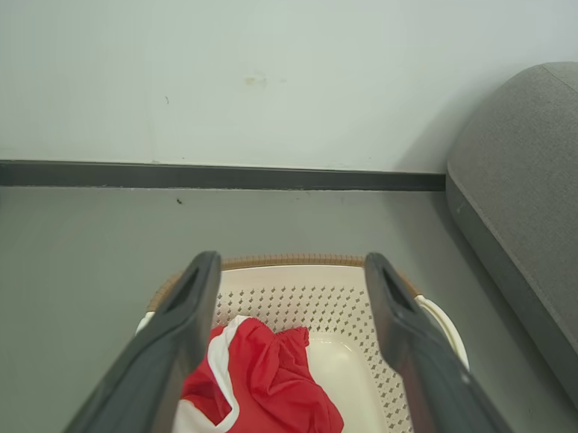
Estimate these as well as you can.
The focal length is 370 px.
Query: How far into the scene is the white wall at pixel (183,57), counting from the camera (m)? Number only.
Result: 0.50
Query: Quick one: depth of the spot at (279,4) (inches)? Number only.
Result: 19
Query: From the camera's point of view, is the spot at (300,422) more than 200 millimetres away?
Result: Yes
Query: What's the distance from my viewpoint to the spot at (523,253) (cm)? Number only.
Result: 50
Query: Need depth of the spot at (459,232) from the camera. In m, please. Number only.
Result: 0.70
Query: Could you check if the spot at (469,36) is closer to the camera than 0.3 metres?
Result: No
